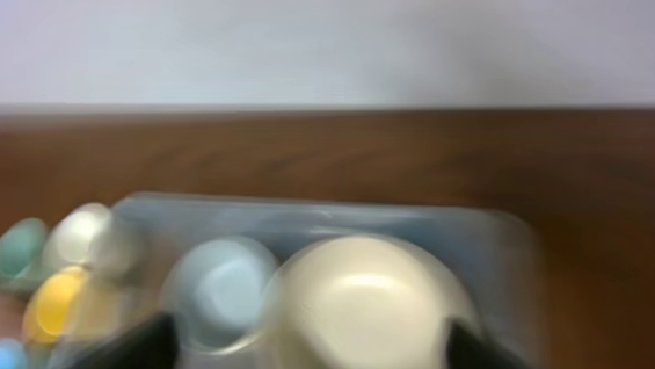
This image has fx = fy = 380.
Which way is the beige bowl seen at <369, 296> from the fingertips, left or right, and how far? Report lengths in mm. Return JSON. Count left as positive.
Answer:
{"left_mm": -59}
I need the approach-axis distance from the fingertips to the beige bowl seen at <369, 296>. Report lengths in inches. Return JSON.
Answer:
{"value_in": 9.0}
